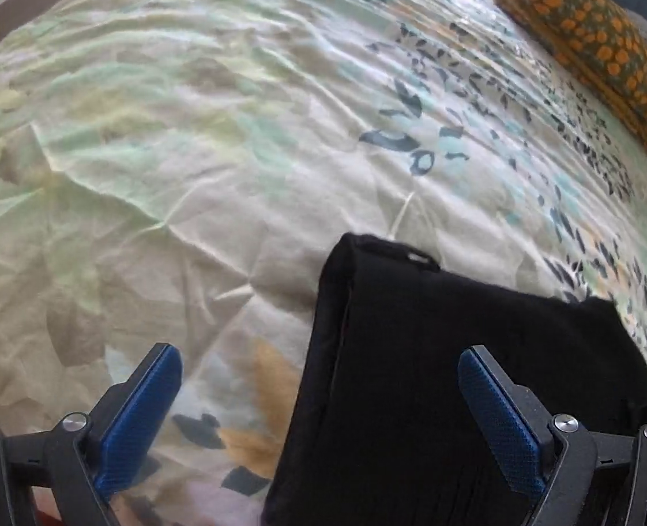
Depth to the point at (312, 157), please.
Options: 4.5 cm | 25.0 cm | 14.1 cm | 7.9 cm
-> 25.0 cm
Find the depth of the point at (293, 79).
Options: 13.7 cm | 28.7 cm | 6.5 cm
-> 28.7 cm
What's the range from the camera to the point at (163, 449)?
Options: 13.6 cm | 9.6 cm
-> 13.6 cm
